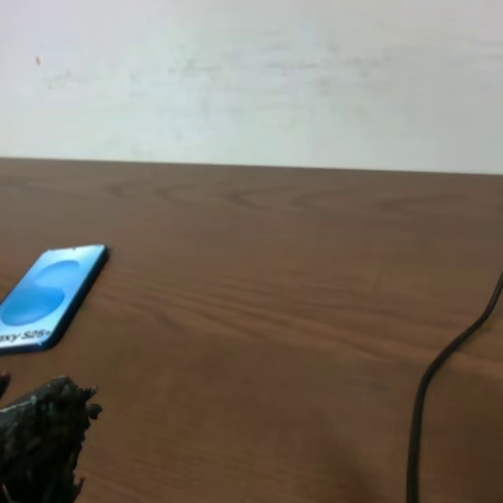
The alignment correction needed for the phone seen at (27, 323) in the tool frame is 9.2 inches to the left and 5.8 inches down.
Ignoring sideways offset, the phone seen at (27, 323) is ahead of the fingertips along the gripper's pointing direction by 9.9 inches.
